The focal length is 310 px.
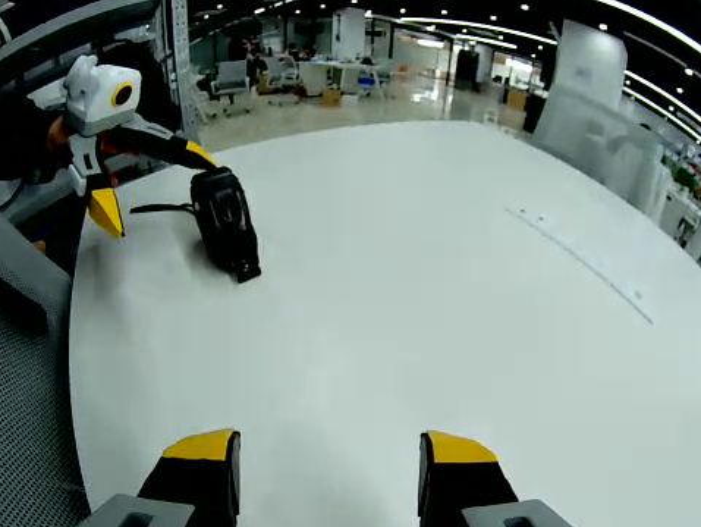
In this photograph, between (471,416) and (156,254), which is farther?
(156,254)

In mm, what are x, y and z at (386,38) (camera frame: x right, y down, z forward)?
(727, -4145, 4615)

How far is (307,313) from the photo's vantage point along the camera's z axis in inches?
9.82

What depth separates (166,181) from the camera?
453mm

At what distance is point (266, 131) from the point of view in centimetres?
296.0

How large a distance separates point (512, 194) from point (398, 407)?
0.436 metres

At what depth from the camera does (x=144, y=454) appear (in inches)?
5.51

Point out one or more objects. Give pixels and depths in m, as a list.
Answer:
- tape measure [219,220]: 0.267 m

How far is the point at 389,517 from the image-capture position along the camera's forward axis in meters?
0.134

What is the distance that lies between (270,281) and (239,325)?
5.5 centimetres

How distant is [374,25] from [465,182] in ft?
19.060

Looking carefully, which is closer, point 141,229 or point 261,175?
point 141,229

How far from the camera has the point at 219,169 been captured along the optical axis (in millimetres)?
286

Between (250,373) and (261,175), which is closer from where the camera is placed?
(250,373)

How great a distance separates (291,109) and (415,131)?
3601mm

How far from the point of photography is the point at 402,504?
141 mm

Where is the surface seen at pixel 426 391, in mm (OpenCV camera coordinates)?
(55, 90, 202)

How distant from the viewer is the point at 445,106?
4214 millimetres
